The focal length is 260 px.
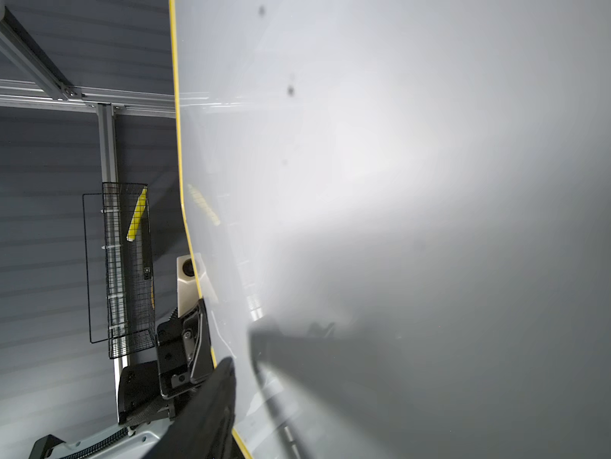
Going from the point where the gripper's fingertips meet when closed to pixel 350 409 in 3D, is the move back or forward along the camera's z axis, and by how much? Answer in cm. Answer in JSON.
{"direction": "back", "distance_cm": 3.2}

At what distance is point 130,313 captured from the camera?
66.8 centimetres

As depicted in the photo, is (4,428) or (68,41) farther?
(4,428)

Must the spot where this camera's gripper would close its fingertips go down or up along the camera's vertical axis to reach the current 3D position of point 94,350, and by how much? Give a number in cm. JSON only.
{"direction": "down", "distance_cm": 23.7}

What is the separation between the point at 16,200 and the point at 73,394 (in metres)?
0.457

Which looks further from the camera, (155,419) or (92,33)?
(92,33)

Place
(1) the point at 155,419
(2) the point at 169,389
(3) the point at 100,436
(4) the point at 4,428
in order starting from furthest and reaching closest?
(4) the point at 4,428, (3) the point at 100,436, (1) the point at 155,419, (2) the point at 169,389

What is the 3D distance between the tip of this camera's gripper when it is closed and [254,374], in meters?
0.026

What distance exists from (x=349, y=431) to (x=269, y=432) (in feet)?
0.121

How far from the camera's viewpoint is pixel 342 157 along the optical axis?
44 millimetres

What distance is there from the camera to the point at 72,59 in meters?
0.534

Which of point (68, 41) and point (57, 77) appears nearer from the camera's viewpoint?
point (68, 41)

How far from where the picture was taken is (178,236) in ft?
2.449

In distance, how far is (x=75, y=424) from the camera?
62.7 cm

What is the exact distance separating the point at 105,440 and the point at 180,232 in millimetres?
491

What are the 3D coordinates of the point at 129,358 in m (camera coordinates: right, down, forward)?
(-0.446, 0.303, 0.652)

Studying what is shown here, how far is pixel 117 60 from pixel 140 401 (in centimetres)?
62.6

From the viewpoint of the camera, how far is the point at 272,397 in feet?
0.316

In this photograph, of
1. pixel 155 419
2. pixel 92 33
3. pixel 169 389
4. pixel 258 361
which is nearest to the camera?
pixel 258 361

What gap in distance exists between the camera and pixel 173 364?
26.6 centimetres

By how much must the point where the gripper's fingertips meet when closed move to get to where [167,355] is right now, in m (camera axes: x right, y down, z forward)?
(-0.144, 0.073, 0.173)

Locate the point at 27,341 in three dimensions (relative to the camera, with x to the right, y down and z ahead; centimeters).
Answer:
(-64.8, 24.4, 59.8)

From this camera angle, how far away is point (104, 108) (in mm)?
668

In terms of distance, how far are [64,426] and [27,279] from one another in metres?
0.339

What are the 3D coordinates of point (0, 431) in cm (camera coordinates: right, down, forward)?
(-67.8, 41.9, 57.3)

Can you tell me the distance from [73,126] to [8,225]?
26.4 centimetres

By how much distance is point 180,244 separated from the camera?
0.747m
